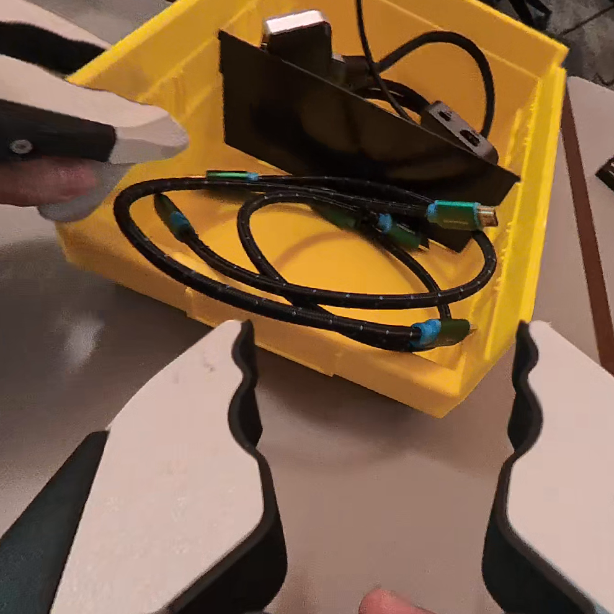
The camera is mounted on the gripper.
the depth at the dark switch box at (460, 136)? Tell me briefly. The dark switch box at (460, 136) has a depth from the camera of 32 cm.
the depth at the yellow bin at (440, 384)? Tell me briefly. The yellow bin at (440, 384) has a depth from the camera of 23 cm.
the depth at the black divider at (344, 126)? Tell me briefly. The black divider at (344, 126) has a depth from the camera of 32 cm.
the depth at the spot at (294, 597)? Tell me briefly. The spot at (294, 597) has a depth from the camera of 22 cm.
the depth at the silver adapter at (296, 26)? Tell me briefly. The silver adapter at (296, 26) has a depth from the camera of 30 cm.
